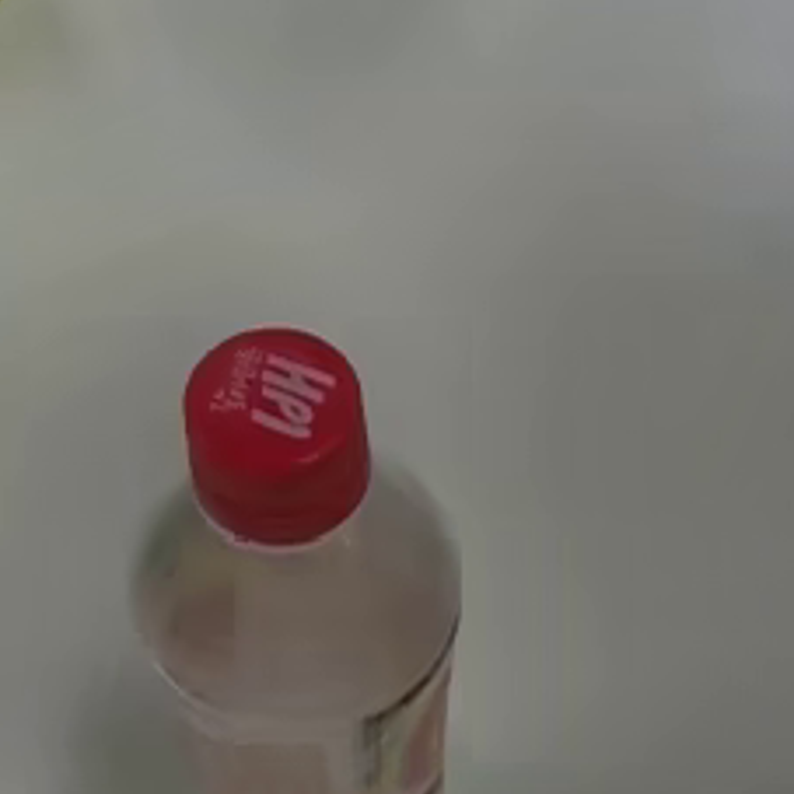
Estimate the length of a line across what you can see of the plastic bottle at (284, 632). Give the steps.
Actual size ≈ 6.3 cm
Edges: (162, 674), (460, 573)
Size in the image = √((460 − 162)² + (674 − 573)²) = 315 px
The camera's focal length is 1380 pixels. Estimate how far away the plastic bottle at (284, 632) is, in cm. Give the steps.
Depth = focal length × actual size ÷ size in the image = 1380 × 6.3 ÷ 315 = 27.6 cm
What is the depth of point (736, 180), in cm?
55.3
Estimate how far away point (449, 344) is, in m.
0.508
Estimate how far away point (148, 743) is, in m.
0.426
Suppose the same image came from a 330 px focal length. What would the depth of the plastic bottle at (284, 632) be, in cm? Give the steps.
Depth = focal length × actual size ÷ size in the image = 330 × 6.3 ÷ 315 = 6.6 cm
